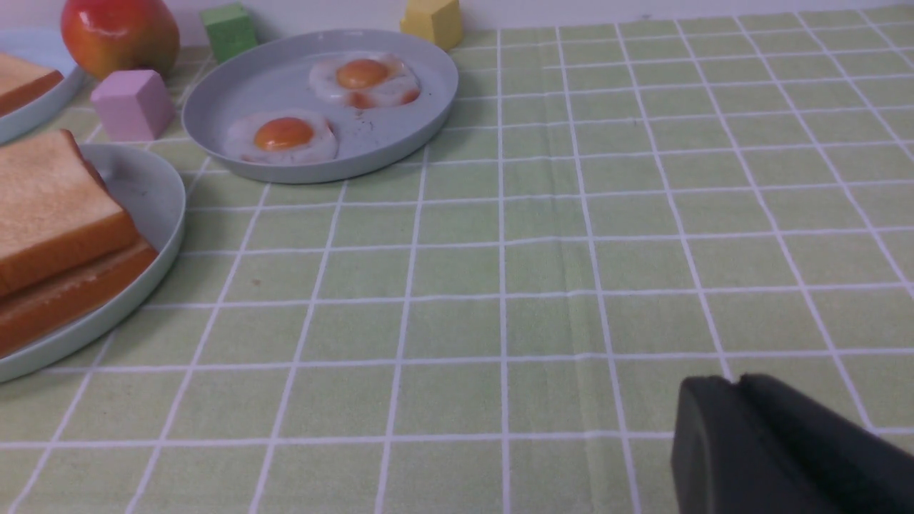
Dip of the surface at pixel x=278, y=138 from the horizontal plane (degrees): 10
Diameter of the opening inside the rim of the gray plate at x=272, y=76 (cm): 18
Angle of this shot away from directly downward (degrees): 47
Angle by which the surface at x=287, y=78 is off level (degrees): 3
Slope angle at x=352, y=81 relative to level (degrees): 8
